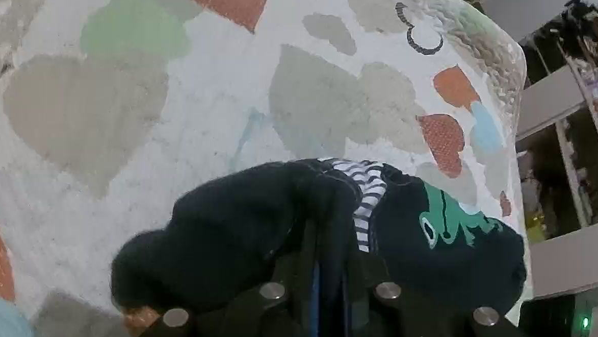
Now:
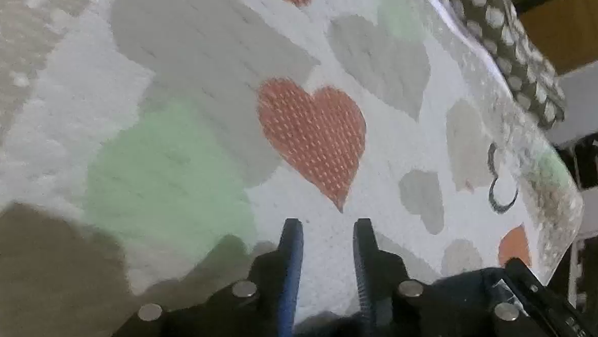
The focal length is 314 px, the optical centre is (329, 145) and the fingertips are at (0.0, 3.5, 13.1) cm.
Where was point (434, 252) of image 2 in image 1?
[351, 65]
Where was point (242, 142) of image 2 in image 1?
[175, 3]
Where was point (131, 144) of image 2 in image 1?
[106, 13]
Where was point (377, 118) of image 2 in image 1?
out of view
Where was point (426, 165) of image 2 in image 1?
[327, 11]
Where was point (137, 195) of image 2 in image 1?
[113, 34]
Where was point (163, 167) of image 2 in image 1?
[127, 20]
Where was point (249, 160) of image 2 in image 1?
[181, 10]
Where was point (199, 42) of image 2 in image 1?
out of view
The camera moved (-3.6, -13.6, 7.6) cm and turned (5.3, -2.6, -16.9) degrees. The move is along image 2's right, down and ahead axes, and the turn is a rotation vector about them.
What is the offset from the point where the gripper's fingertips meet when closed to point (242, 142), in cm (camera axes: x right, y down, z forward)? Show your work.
In image 1: (175, 3)
Lens distortion: too large to triangulate
Estimated depth ≈ 17.5 cm
Right of the camera ≈ -5.0 cm
Down from the camera ≈ -0.2 cm
Offset = (right, down, depth) - fingertips = (-5.0, -0.2, 17.5) - (0.0, 3.5, 13.1) = (-5.0, -3.7, 4.4) cm
Between the fingers? no
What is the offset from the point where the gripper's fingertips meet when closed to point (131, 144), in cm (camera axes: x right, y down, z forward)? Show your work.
In image 1: (106, 13)
Lens distortion: too large to triangulate
Estimated depth ≈ 13.3 cm
Right of the camera ≈ -9.8 cm
Down from the camera ≈ 0.0 cm
Offset = (right, down, depth) - fingertips = (-9.8, 0.0, 13.3) - (0.0, 3.5, 13.1) = (-9.8, -3.5, 0.2) cm
Between the fingers? no
